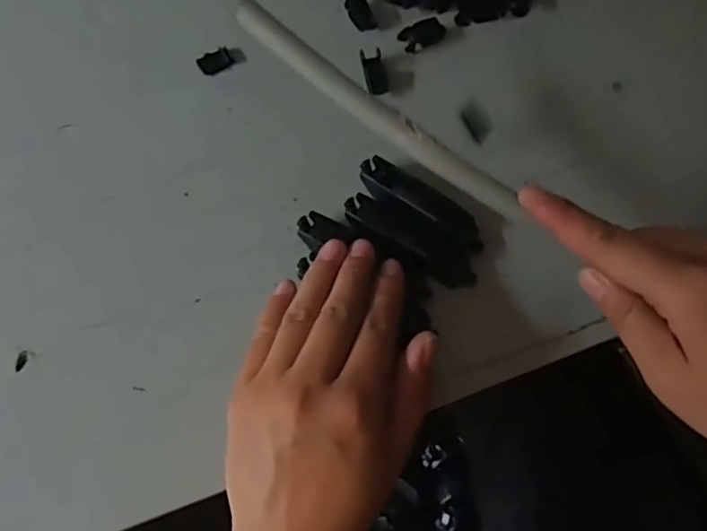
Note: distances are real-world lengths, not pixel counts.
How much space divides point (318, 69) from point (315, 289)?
99 mm

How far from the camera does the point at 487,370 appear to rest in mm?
309

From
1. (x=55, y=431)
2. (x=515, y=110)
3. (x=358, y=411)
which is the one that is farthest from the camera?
(x=515, y=110)

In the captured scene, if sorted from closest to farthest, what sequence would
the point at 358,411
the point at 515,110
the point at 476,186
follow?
1. the point at 358,411
2. the point at 476,186
3. the point at 515,110

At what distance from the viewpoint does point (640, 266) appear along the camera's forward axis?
0.761 ft

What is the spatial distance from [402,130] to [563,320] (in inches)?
5.21

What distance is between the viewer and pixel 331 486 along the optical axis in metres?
0.24

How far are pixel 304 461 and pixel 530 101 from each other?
0.25 meters

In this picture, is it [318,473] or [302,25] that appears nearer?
[318,473]

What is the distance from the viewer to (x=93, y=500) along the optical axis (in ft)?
0.96

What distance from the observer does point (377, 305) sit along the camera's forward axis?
271mm

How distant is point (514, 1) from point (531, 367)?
23.1 cm

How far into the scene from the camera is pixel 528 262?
1.060 feet

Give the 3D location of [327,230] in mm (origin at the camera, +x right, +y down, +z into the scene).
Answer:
(-13, -18, 314)

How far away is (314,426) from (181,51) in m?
0.24

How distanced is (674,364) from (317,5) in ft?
0.94

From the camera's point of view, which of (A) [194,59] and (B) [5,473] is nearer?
(B) [5,473]

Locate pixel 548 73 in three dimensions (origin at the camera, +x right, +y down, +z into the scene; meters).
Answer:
(0.118, -0.116, 0.365)

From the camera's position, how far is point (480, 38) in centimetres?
37.6

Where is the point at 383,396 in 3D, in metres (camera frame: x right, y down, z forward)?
(0.012, 0.054, 0.249)

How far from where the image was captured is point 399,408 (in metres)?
0.26

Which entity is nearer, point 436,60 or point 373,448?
point 373,448
